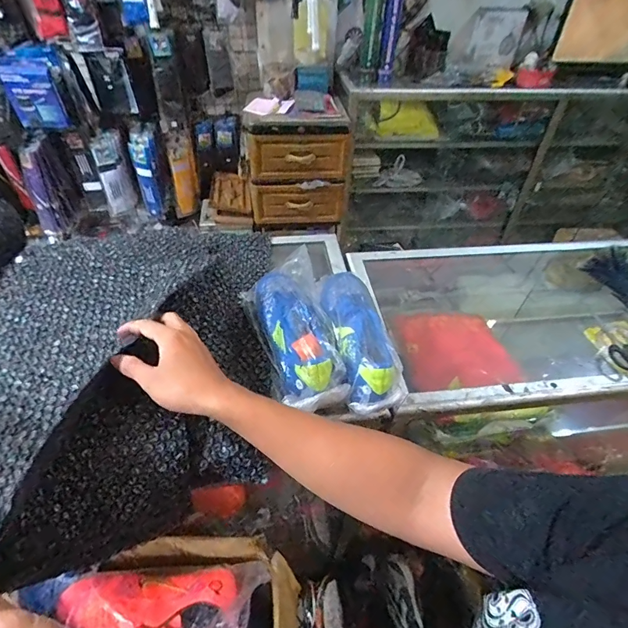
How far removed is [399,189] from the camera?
208.4 centimetres

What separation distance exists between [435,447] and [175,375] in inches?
19.81

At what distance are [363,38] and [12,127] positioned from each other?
152.3 cm

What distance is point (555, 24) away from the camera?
6.524 feet

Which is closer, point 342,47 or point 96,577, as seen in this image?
point 96,577

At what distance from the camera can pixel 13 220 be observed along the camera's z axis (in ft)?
2.315

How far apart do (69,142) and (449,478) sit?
2.140m

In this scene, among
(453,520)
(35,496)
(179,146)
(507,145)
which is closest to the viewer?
(453,520)

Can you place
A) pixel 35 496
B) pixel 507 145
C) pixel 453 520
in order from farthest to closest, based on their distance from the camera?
1. pixel 507 145
2. pixel 35 496
3. pixel 453 520

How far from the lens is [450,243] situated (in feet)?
8.703

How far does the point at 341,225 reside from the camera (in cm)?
199.0

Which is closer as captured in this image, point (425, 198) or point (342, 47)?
point (342, 47)

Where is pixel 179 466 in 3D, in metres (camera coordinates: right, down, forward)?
(-0.161, 0.182, 0.470)

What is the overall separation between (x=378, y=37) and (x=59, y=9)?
122.9cm

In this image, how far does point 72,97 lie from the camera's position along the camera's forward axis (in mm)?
1696

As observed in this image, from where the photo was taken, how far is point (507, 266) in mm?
2673

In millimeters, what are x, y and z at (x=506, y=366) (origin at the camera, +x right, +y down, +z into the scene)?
(398, 109, 815)

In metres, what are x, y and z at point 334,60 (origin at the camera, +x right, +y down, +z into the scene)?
(0.092, -1.161, 1.802)

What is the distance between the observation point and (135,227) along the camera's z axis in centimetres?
220.5

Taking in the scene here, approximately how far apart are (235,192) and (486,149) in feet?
4.529

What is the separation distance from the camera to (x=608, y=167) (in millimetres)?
2294

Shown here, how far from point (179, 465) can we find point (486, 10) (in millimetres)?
2428

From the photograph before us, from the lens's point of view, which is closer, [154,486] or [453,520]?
[453,520]
